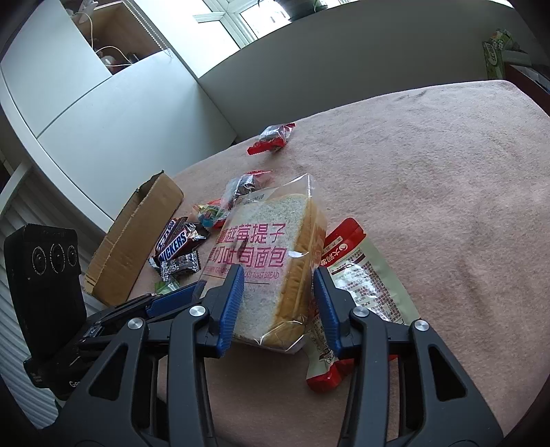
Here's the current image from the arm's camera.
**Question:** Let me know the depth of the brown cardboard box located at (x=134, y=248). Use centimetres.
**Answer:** about 27.8 centimetres

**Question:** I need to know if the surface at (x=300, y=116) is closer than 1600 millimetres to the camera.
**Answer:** yes

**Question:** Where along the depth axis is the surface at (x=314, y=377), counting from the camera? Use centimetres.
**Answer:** about 8.9 centimetres

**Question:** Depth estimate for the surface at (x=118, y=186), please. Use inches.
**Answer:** about 17.0 inches

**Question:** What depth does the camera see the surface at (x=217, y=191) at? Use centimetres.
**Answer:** about 30.6 centimetres

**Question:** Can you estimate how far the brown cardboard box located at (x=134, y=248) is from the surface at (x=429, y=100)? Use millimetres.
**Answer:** about 477 millimetres

